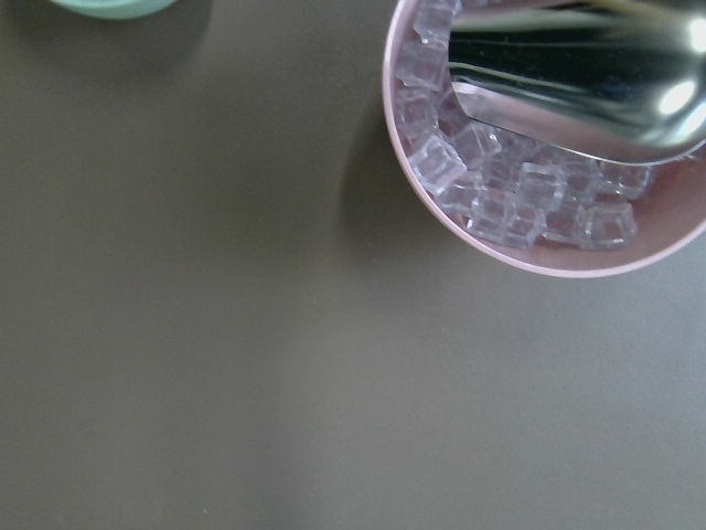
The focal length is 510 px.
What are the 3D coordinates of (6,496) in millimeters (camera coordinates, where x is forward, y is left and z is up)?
(335, 231, -154)

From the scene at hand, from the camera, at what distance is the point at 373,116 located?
0.348m

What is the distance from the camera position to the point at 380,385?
34.9 cm

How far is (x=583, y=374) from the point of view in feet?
1.168

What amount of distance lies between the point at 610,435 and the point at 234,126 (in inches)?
13.24

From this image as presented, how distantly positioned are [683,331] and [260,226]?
1.001 feet

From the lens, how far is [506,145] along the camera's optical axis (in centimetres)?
29.6

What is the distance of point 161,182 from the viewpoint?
341 millimetres

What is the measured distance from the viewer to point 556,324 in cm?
35.5

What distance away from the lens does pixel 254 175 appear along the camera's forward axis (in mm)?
344

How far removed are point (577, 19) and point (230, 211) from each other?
0.230 m

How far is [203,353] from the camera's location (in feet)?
1.124

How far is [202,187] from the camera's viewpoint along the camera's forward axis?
34.2 cm

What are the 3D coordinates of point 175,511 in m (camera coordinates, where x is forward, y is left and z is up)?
(0.342, 0.120, -0.167)

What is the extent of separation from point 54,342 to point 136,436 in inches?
3.24

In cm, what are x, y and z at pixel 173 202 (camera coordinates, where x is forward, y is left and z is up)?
(34.1, 12.1, 4.1)

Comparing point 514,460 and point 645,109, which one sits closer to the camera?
point 645,109

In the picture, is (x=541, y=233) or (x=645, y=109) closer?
(x=645, y=109)

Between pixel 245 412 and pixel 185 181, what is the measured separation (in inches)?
6.31

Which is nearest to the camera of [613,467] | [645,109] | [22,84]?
[645,109]

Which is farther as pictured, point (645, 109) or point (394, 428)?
point (394, 428)

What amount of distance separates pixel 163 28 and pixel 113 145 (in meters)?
0.085

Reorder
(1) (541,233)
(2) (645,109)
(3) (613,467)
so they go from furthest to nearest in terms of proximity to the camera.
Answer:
1. (3) (613,467)
2. (1) (541,233)
3. (2) (645,109)
